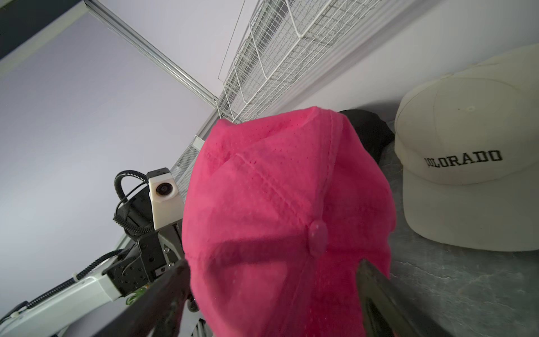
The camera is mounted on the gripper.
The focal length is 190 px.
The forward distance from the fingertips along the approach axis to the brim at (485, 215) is 0.117m.
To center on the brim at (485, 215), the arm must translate right.
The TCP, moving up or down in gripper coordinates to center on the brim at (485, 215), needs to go 0.066m down.
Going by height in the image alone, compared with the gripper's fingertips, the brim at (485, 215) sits higher.
